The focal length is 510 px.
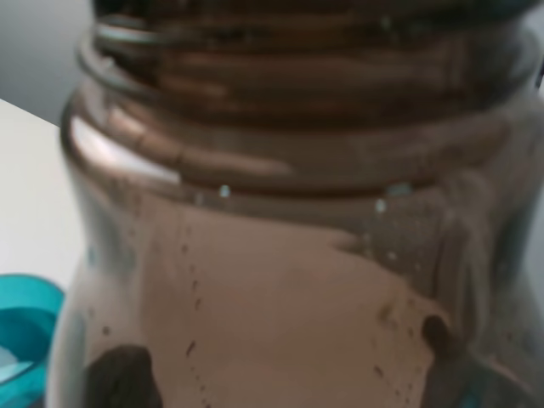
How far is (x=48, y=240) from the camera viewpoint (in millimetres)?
430

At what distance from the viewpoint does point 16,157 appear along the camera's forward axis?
53.8 centimetres
